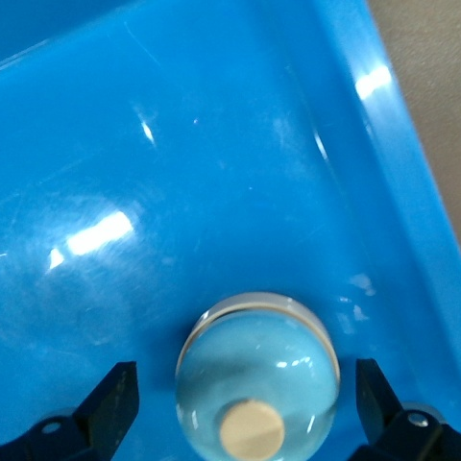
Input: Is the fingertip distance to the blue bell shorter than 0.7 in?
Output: No
